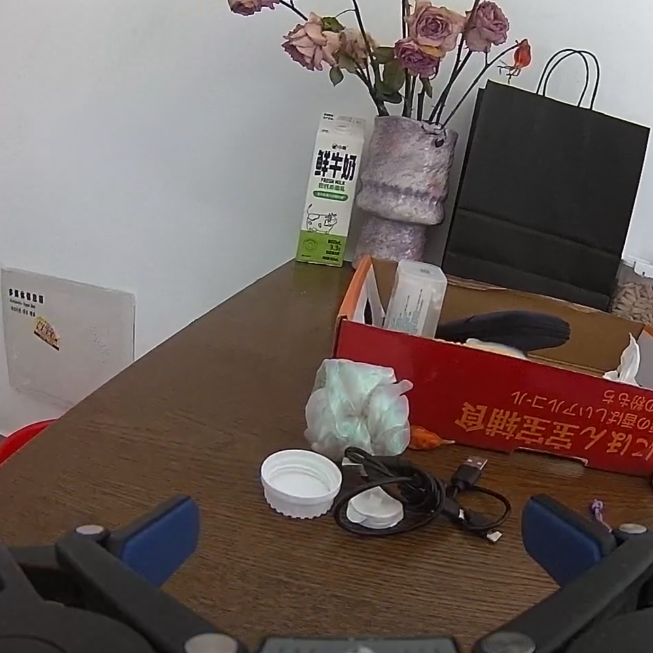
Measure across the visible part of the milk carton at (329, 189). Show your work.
Physical size ≈ 7.0 cm
Edges: (309, 186), (355, 194)
Size in pixels = √((355 − 309)² + (194 − 186)²) = 47 px
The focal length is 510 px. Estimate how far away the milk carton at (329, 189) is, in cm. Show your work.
Distance from the camera = focal length × physical size / size in pixels = 510 × 7.0 / 47 = 76.0 cm
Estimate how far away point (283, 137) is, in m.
0.800
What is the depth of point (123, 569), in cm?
7.8
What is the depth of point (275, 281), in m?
0.642
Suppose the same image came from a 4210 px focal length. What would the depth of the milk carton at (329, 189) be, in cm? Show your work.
Distance from the camera = focal length × physical size / size in pixels = 4210 × 7.0 / 47 = 627.0 cm
